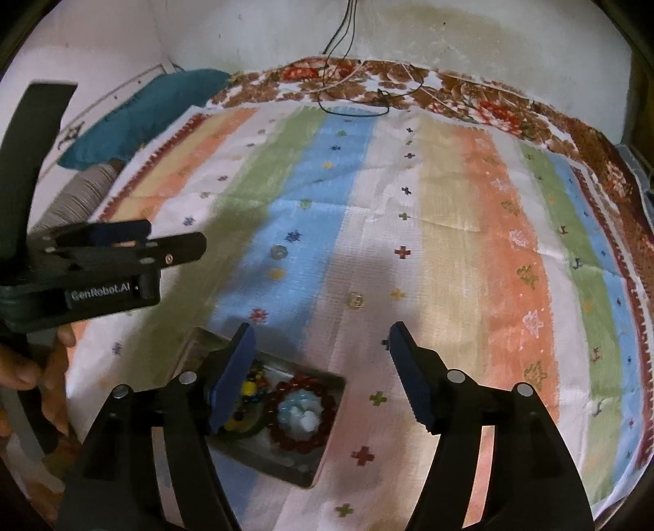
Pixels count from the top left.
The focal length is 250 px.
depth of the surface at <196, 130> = 59.2 centimeters
